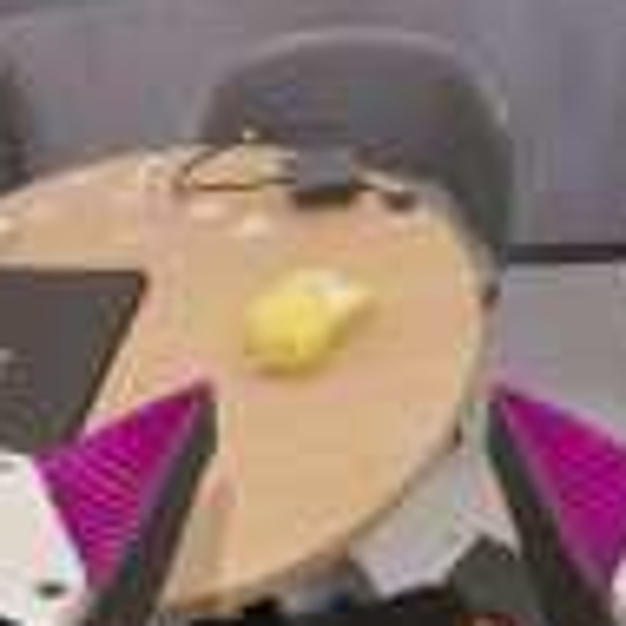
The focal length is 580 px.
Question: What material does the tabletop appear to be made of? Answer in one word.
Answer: Wood

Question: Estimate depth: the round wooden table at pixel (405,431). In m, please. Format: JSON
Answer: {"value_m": 0.319}

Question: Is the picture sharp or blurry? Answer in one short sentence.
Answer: The picture is blurry, with little fine detail visible.

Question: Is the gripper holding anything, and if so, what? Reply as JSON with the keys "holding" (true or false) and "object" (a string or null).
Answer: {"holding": false, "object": null}

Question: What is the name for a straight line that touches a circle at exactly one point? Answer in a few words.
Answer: A tangent line

